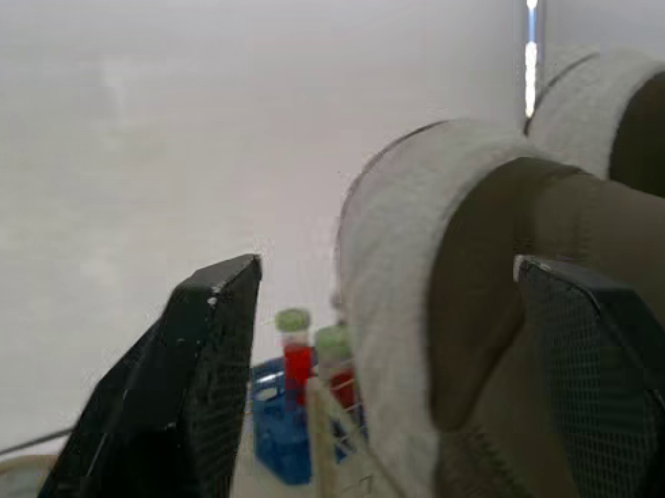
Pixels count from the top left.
closest to lens, the spot at (569, 215) or the spot at (634, 153)	the spot at (569, 215)
closest to lens, the spot at (363, 190) or the spot at (220, 283)	the spot at (220, 283)
the spot at (634, 153) → the spot at (576, 390) length	183 mm
camera-to-spot at (225, 495) distance	77 mm
